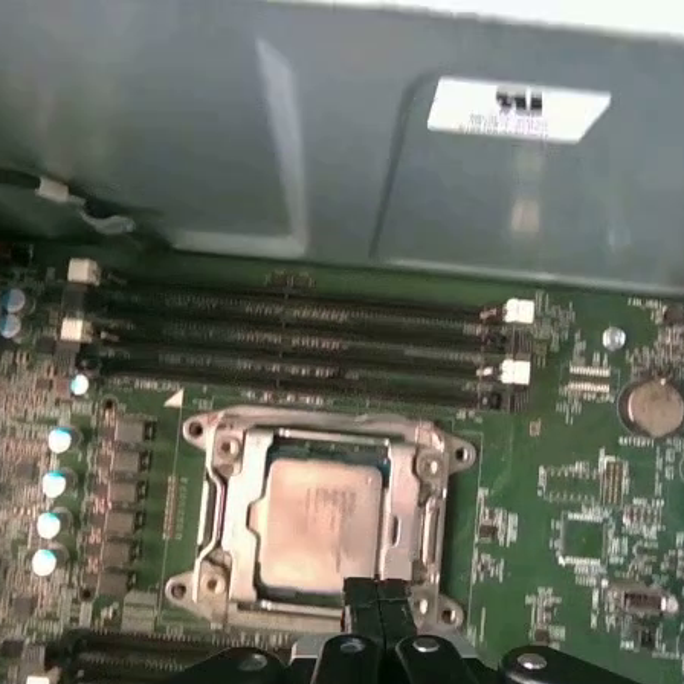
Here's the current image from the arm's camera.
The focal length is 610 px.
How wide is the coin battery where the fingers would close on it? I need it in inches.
0.9 inches
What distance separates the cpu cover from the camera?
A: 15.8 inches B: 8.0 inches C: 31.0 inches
B
